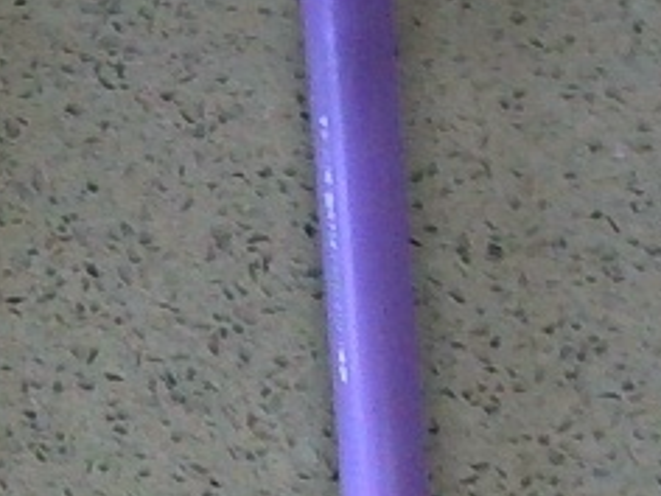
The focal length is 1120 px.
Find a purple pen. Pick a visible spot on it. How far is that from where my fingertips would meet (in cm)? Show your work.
Where the fingertips would meet: at (419, 441), depth: about 10.2 cm
Purple pen: at (351, 29), depth: about 19.1 cm
Forward = object depth - fingertip depth = 19.1 - 10.2 = 8.9 cm
Right of the fingertips: about -0.4 cm
Down from the fingertips: about -5.2 cm
Distance = sqrt(forward^2 + right^2 + down^2) = sqrt(8.9^2 + (-0.4)^2 + (-5.2)^2) = 10.3 cm
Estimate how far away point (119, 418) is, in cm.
20.4
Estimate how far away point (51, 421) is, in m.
0.204
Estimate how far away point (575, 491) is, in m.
0.206
